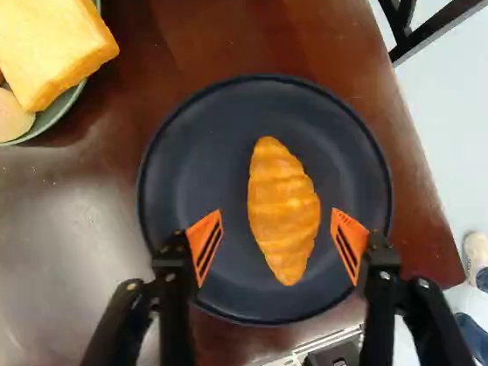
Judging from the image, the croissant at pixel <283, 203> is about 13.4 cm long.
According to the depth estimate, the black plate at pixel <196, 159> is 21.8 cm from the camera.
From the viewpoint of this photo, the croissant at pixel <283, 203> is 17.7 cm away.
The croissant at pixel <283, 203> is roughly 6.5 cm across.
